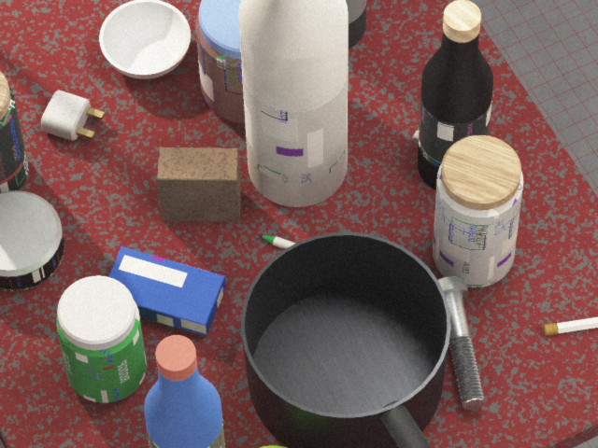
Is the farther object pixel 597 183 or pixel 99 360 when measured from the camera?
pixel 597 183

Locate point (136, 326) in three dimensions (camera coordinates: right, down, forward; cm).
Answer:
(-13.2, 8.3, 203.0)

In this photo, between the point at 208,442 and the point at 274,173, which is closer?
the point at 208,442

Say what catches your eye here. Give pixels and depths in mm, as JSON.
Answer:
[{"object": "plug", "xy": [68, 116], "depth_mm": 2213}, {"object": "box", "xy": [170, 290], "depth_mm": 2126}]

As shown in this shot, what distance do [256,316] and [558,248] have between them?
0.278 metres

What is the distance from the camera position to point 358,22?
2.248 meters

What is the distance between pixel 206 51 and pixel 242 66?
0.104m

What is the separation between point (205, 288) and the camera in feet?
6.975

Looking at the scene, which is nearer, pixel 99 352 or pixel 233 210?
pixel 99 352

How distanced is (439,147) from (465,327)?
0.514ft

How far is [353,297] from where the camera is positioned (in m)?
2.139

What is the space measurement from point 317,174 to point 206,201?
0.323ft

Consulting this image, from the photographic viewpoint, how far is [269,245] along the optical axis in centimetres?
217.1

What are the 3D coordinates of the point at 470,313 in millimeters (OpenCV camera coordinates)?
(146, 76, 2134)

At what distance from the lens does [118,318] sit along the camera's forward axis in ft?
6.601

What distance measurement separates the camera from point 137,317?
203.3cm

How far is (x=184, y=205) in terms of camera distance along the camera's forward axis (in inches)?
85.03

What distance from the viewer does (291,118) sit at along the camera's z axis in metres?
2.063
